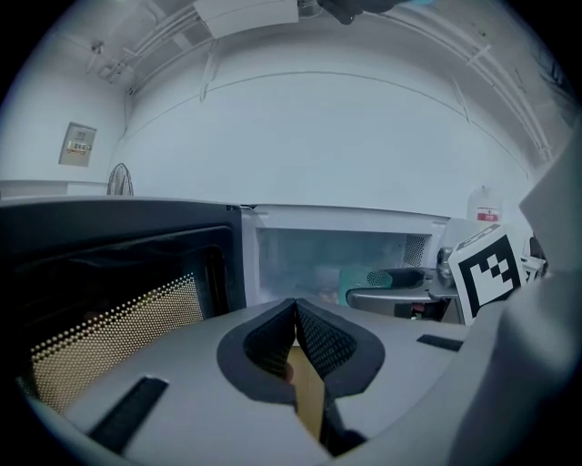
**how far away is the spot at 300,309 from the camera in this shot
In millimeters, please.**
92 millimeters

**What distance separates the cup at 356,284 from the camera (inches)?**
7.5 inches

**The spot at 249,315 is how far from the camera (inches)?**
2.9 inches

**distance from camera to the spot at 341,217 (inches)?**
6.5 inches

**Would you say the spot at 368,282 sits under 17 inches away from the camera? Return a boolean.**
true

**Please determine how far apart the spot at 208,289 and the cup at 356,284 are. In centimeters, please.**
19.5 centimeters

